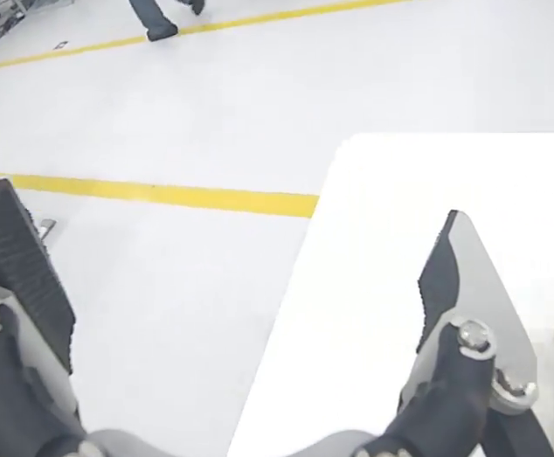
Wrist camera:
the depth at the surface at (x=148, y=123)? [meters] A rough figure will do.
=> Maybe 2.09 meters.
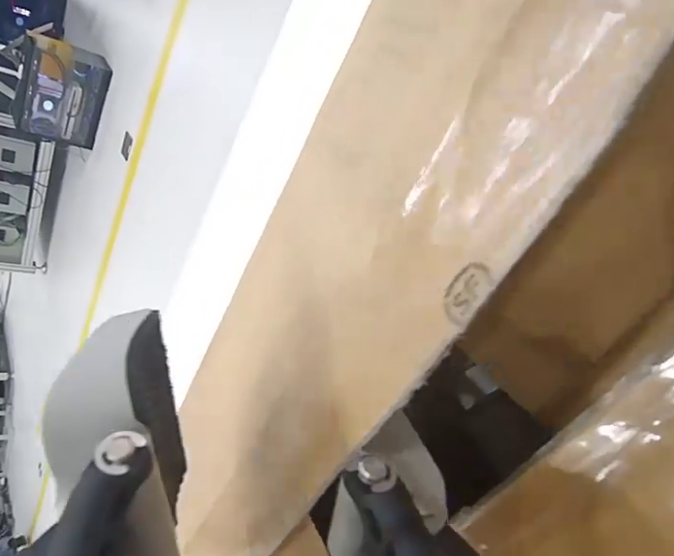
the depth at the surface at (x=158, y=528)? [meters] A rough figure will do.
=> Maybe 0.09 meters.
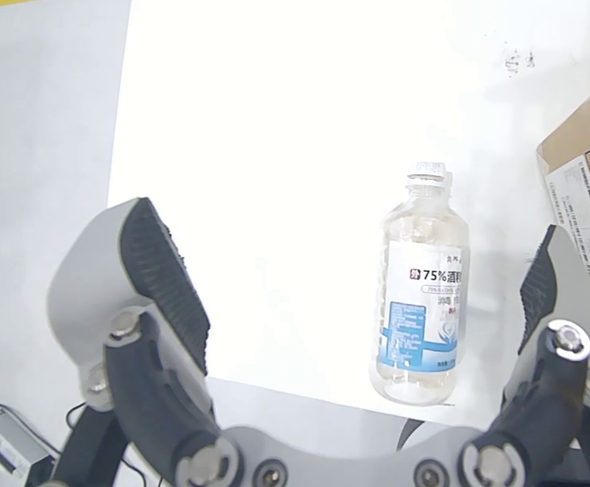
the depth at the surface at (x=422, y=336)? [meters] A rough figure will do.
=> Maybe 0.26 meters.
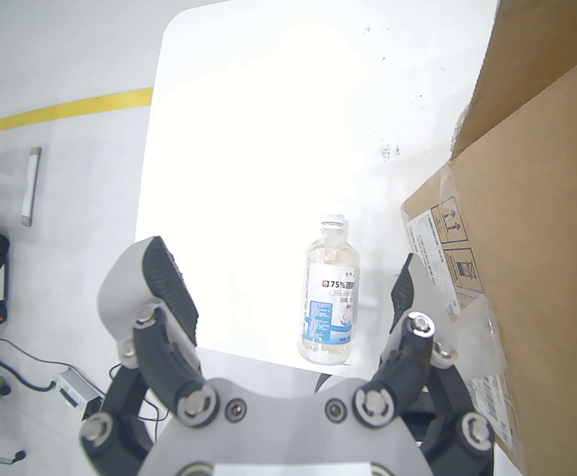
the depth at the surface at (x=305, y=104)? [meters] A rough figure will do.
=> Maybe 0.36 meters.
